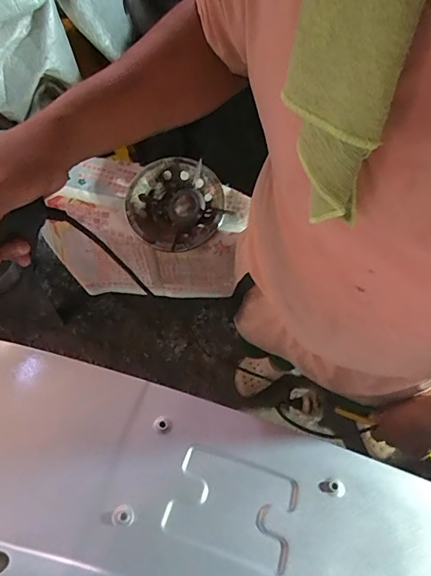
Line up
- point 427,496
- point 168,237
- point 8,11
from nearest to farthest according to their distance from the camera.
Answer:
point 427,496 → point 168,237 → point 8,11

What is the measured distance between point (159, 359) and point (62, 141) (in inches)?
46.66

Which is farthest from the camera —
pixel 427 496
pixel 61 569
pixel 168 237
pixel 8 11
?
pixel 8 11

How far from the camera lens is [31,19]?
4.246 feet

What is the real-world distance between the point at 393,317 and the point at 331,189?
17.3cm

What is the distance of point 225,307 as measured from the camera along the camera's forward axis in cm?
152.6

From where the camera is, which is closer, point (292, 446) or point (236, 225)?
point (292, 446)

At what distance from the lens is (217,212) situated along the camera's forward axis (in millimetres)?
887

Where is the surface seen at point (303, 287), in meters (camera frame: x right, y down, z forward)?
(0.087, -0.001, 0.427)

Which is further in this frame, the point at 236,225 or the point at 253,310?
the point at 236,225

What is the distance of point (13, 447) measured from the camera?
0.536 metres

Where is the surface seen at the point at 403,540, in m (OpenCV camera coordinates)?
(0.223, 0.298, 0.513)

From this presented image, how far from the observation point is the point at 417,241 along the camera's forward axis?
30.9cm

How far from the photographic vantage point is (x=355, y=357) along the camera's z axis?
46.8cm

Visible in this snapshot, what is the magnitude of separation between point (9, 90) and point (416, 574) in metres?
1.666

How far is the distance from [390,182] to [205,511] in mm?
410

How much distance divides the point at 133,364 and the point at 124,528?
3.342 ft

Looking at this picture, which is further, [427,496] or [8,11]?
[8,11]

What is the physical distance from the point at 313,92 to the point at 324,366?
0.440m

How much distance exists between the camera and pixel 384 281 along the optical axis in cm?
35.6

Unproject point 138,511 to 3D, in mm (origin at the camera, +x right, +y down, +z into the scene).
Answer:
(-87, 251, 487)

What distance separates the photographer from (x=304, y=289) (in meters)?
0.428

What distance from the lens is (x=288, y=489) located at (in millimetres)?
529
